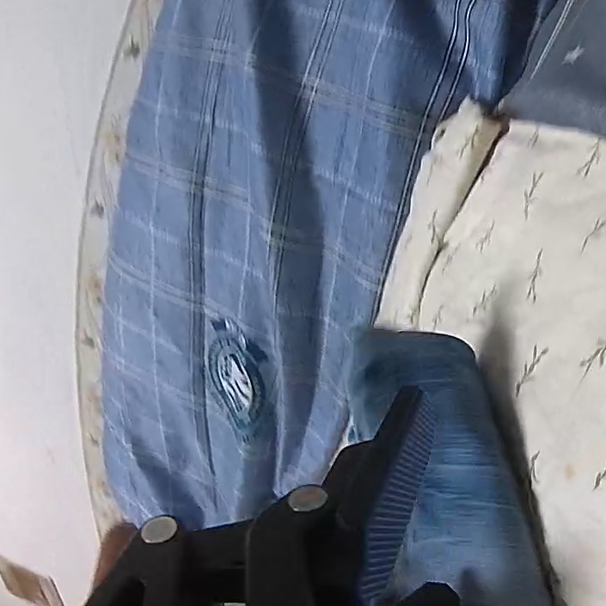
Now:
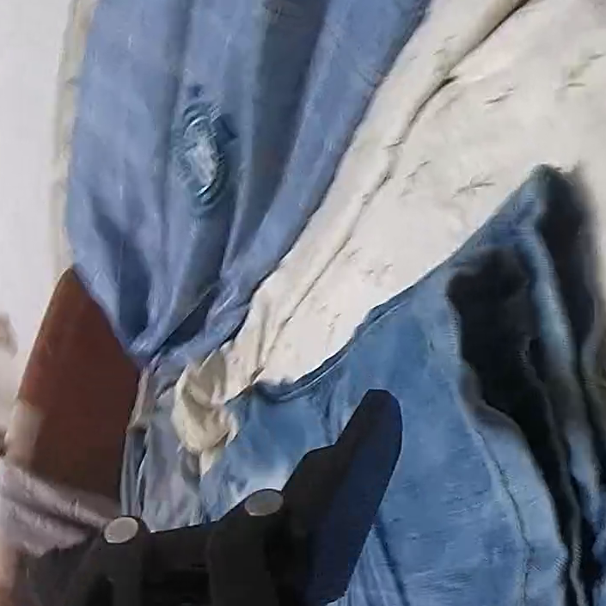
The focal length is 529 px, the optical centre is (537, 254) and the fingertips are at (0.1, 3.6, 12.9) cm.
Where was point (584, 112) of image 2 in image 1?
[544, 213]
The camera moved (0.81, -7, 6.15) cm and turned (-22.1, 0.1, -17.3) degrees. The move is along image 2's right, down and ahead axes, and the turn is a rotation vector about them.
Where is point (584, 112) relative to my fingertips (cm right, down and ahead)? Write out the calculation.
Same point in image 1: (544, 213)
Lens distortion: small
With the camera's turn undone = (544, 213) rotated by (22.1, -0.1, 17.3) degrees = (590, -2)
Disparity in y = -2 - 112 = -114 px
Pixels from centre = -2 - 254 = -256 px
Depth = (focal length * move down - pixels from centre * move ahead) / disparity = (529 * (-7) - (-256) * 6.15) / (-114) = (-3703 - (-1574.4)) / (-114) = -2128.6 / (-114) = 18.7 cm
Right of the camera: about 1.7 cm
Down from the camera: about -5.2 cm
Offset = (right, down, depth) - fingertips = (1.7, -5.2, 18.7) - (0.1, 3.6, 12.9) = (1.6, -8.8, 5.8) cm
Between the fingers? no
